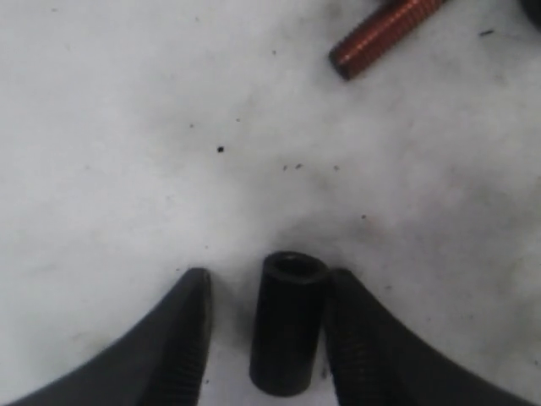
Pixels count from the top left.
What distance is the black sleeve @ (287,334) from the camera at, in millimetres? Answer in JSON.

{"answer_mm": 103}

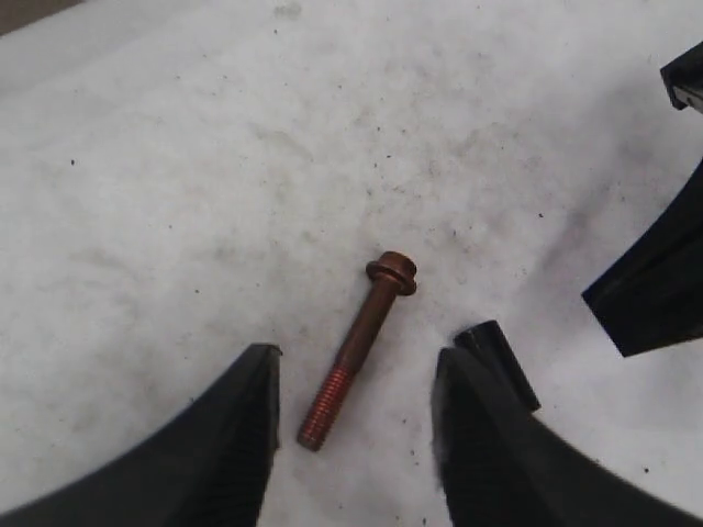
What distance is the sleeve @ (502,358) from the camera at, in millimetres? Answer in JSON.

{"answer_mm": 196}

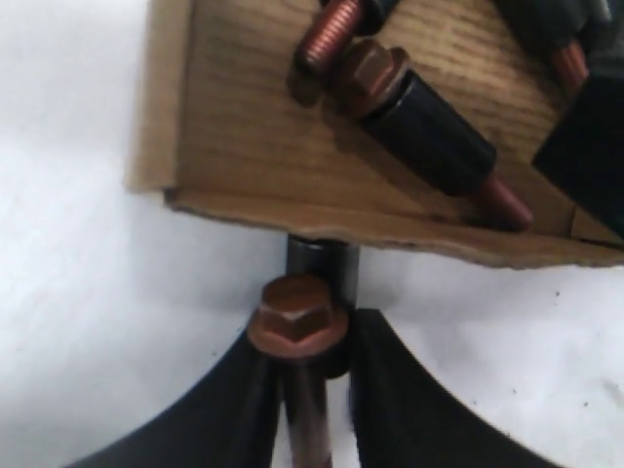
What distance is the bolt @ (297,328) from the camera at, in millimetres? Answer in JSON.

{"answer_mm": 93}

